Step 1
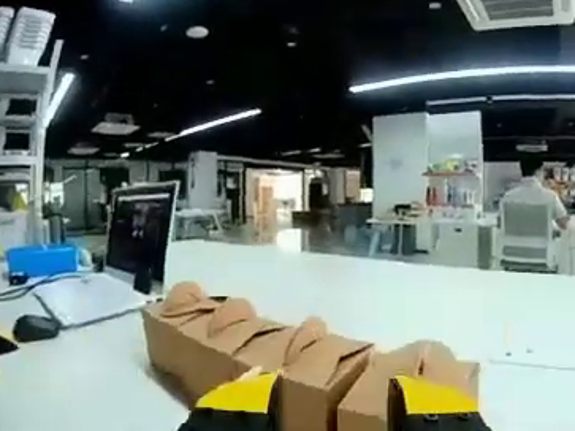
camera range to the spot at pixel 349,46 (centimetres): 314.8
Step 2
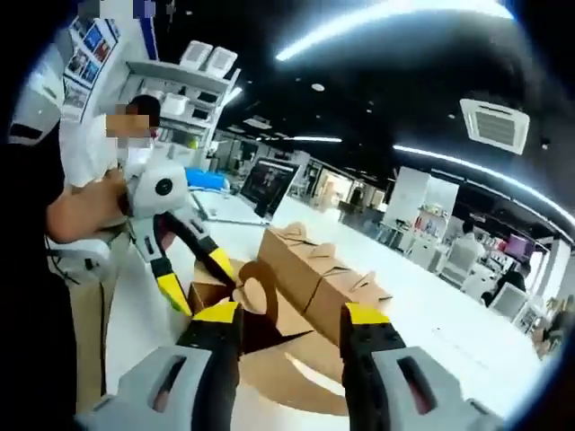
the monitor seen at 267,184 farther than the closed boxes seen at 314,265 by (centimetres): 48.4
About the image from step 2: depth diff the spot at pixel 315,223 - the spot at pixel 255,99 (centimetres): -298.0
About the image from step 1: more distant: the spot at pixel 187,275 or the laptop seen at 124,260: spot at pixel 187,275
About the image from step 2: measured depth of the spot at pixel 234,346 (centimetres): 7.0
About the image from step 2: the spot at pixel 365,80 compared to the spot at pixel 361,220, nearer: spot at pixel 365,80
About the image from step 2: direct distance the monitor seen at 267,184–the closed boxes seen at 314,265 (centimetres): 54.9
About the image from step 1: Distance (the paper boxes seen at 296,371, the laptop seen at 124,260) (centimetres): 69.7
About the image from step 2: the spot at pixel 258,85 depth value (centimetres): 327.1
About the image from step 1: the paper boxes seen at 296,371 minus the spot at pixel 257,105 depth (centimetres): -473.2
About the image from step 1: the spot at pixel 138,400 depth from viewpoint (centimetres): 31.7
